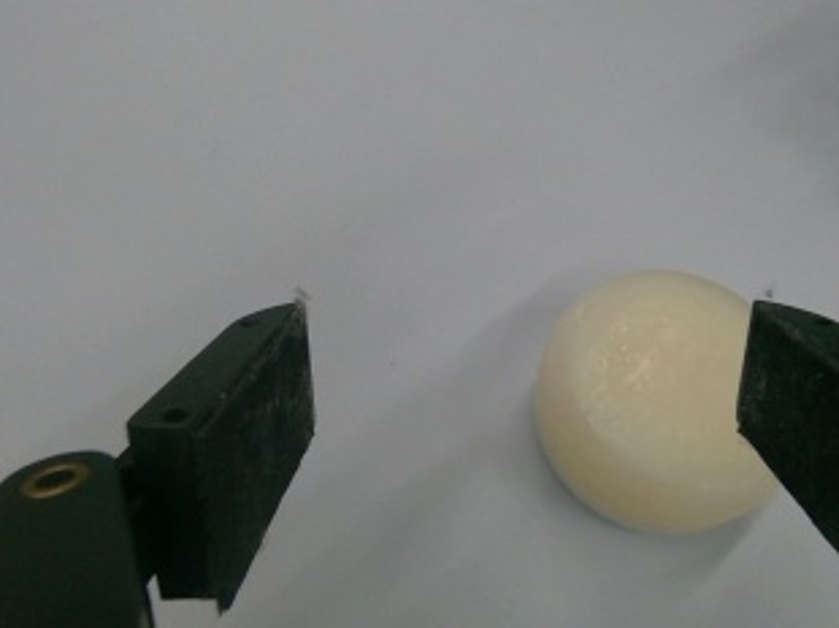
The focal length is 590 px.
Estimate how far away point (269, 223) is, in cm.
20.3
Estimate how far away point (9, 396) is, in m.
0.164
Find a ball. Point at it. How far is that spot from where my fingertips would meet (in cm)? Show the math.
Where the fingertips would meet: at (515, 342), depth ≈ 11.4 cm
Ball: at (650, 396), depth ≈ 13.6 cm
Ahead = object depth - fingertip depth = 13.6 - 11.4 = 2.2 cm
Right of the fingertips ≈ 3.3 cm
Down from the fingertips ≈ 1.4 cm
Total distance = √(ahead² + right² + down²) = √(2.2² + 3.3² + 1.4²) = 4.2 cm
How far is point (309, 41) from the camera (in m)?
0.260
